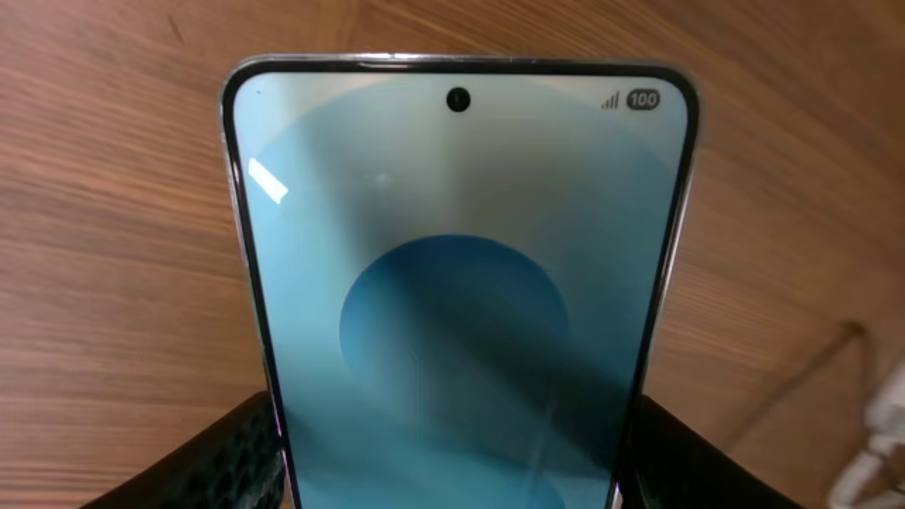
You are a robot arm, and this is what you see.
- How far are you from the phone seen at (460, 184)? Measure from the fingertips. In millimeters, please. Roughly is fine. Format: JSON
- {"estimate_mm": 51}
